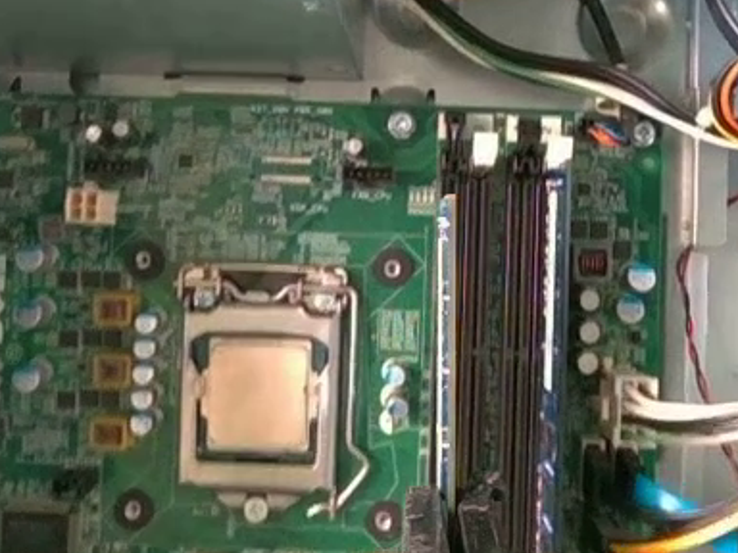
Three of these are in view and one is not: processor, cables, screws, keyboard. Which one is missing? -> Keyboard
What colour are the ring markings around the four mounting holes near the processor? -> Black
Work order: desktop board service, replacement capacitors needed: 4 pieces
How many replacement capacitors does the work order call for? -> 4 pieces
How far away does point (279,56) sit from the point where this was shot? Reply in plain English. -> The camera is 0.209m from point (279,56).
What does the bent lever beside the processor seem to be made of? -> Shiny metal
Estimate the camera's range to the processor socket at (258,394). Reply in plain English. -> Maybe 0.228m.
